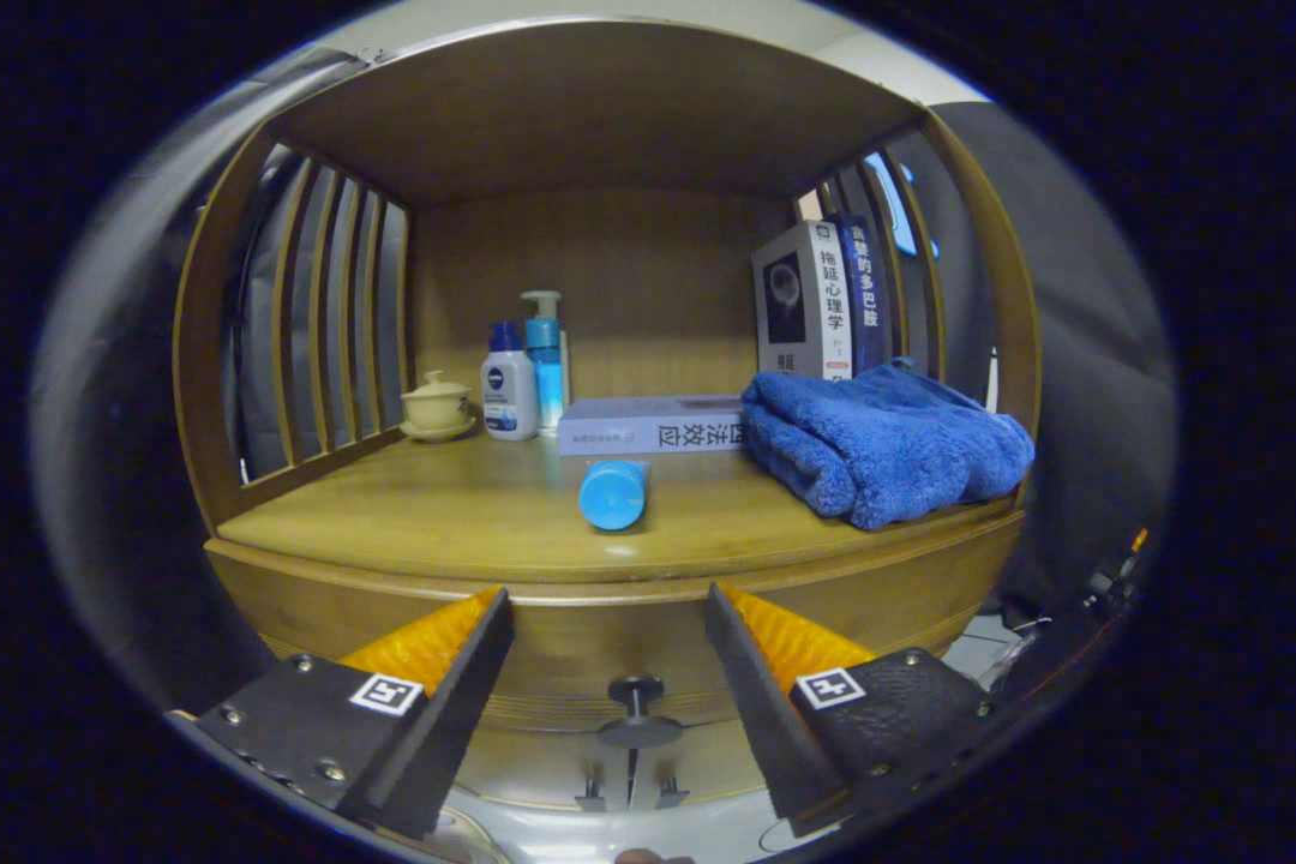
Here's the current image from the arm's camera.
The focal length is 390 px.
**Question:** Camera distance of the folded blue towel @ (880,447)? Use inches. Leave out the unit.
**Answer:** 6.1

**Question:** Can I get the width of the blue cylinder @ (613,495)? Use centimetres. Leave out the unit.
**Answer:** 3.1

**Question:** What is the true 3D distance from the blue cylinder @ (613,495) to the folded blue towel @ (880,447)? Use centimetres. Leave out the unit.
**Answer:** 13.0

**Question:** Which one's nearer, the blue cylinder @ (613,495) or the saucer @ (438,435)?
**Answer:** blue cylinder

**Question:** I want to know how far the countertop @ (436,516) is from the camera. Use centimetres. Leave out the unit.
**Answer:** 20.7

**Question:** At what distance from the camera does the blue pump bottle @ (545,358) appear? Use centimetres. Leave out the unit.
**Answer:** 40.1

